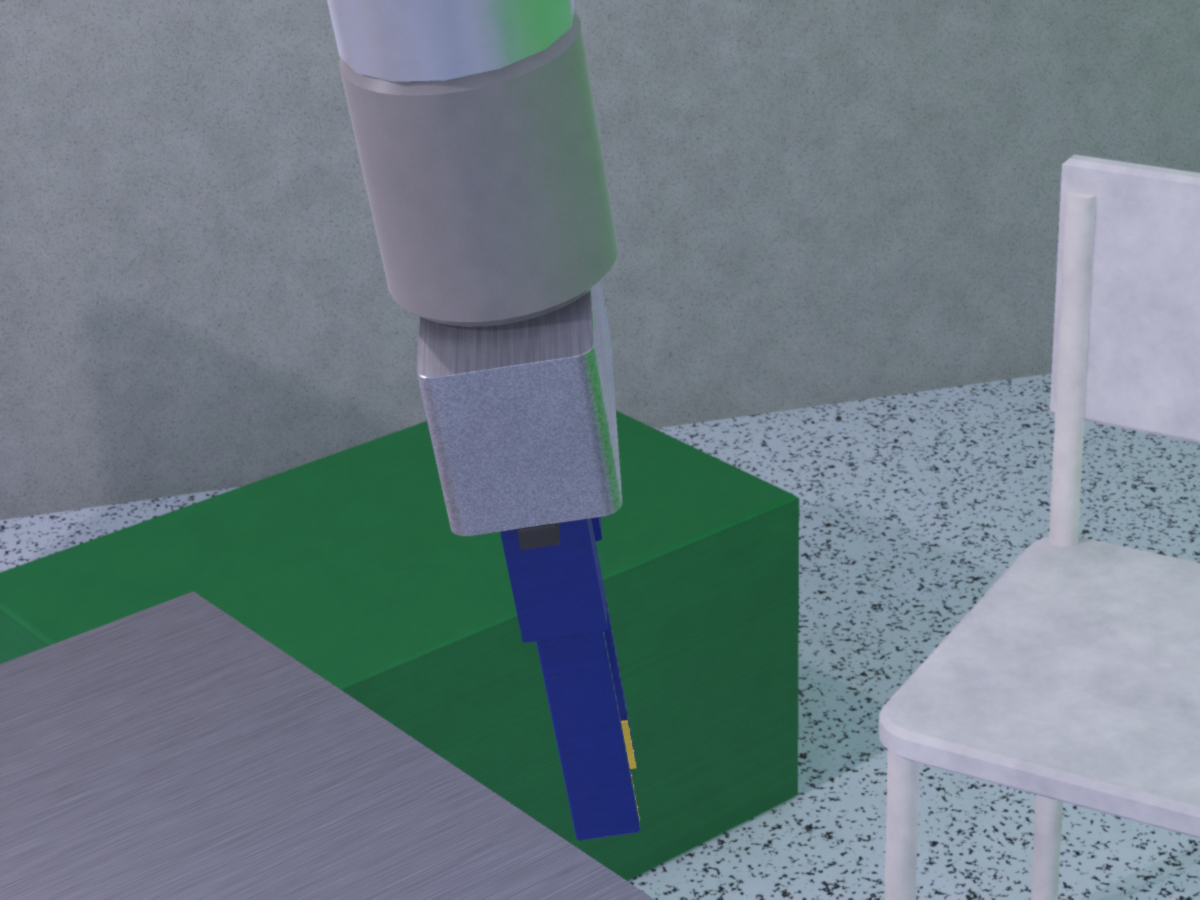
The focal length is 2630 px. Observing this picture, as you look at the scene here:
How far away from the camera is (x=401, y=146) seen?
60.9cm

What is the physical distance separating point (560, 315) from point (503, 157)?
0.045 m

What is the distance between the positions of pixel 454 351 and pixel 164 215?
303.2cm

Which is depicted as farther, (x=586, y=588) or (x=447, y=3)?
(x=586, y=588)

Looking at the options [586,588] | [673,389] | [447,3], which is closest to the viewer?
[447,3]

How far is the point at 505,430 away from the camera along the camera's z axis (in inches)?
24.53

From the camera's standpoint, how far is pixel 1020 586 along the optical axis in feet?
8.178

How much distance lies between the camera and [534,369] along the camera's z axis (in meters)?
0.615

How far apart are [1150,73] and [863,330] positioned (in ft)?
1.864

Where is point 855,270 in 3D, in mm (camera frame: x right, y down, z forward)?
(379, -267, 3904)

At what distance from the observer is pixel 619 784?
716 millimetres

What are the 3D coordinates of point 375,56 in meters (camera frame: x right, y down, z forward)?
(-0.051, -0.090, 0.600)

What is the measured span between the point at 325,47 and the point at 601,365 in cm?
298.4

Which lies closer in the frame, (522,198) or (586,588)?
(522,198)

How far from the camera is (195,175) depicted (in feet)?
11.739

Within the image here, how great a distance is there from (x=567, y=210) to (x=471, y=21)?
0.180 ft

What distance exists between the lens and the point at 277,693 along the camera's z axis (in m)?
1.399

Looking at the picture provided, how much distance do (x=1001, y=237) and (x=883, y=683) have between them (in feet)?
3.173

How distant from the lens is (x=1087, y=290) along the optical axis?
8.038 ft

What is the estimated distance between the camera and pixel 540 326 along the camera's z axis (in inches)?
24.74

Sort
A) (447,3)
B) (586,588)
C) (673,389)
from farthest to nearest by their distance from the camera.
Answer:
(673,389)
(586,588)
(447,3)

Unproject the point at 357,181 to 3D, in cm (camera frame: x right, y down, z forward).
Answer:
(-33.6, -37.2, 364.2)
